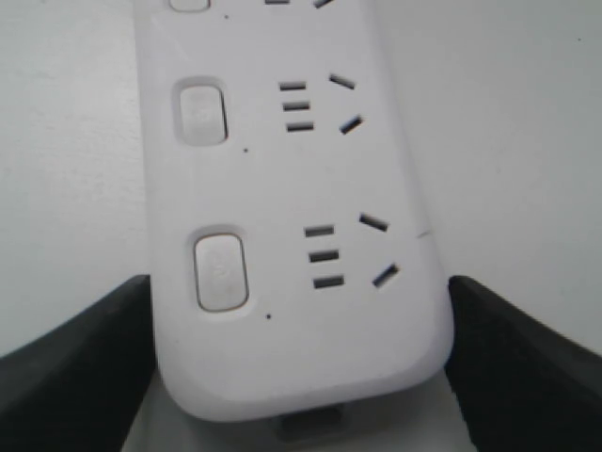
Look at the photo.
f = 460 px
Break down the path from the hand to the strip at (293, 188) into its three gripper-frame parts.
left by 0.003 m, up by 0.038 m and back by 0.001 m
